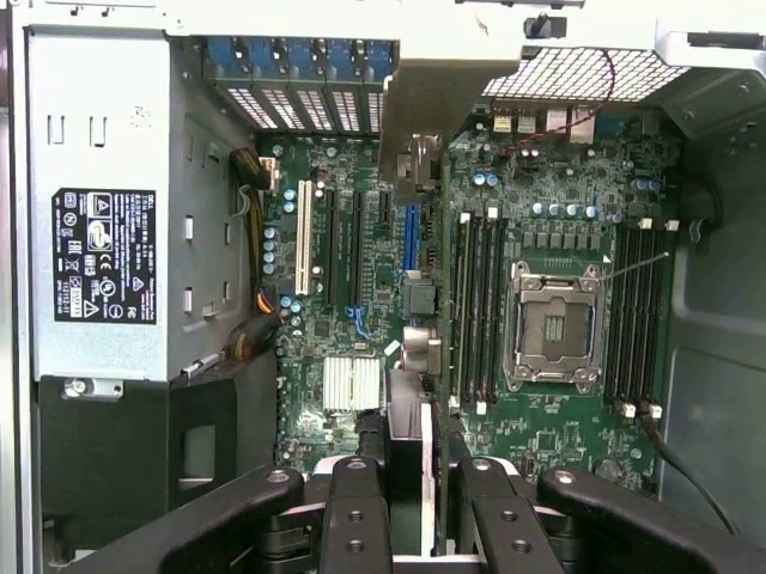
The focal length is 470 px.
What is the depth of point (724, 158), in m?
0.315
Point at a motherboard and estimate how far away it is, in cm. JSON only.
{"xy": [557, 292], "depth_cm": 36.5}
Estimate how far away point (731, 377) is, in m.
0.304
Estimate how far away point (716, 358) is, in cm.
31.9
